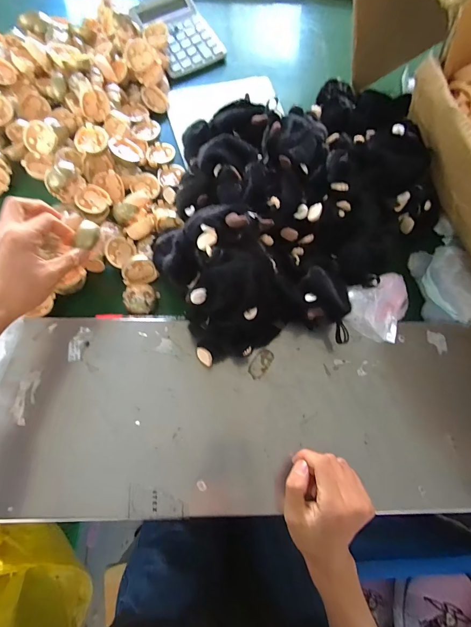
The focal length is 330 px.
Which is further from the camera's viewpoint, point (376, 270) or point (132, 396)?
point (376, 270)

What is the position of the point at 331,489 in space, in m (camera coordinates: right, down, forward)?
(0.098, 0.180, 0.329)

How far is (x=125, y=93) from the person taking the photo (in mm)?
609

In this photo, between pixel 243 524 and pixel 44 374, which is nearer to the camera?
pixel 44 374

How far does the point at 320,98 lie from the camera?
1.988ft

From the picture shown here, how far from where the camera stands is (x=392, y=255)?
1.643ft

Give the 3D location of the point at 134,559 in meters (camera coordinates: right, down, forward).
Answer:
(-0.152, 0.372, 0.480)

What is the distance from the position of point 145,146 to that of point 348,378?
1.643 feet

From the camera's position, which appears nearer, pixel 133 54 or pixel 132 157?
pixel 132 157

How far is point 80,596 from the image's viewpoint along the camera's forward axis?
68.5 cm

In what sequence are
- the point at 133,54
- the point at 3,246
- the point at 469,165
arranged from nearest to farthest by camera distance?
the point at 3,246
the point at 469,165
the point at 133,54

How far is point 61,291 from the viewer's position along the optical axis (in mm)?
448

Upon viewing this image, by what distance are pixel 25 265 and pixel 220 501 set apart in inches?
13.40

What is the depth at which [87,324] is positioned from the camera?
1.452ft

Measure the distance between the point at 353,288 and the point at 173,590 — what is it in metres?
0.468

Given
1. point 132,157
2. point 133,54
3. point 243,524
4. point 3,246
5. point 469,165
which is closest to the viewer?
point 3,246

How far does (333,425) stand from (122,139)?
1.779 feet

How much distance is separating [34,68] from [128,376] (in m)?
0.562

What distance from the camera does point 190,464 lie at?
1.269ft

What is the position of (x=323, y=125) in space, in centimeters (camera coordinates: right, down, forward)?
(13.8, -29.5, 53.2)

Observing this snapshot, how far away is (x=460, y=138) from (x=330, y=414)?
1.208ft

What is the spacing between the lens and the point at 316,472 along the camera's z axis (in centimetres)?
34.4

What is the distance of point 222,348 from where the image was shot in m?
0.415
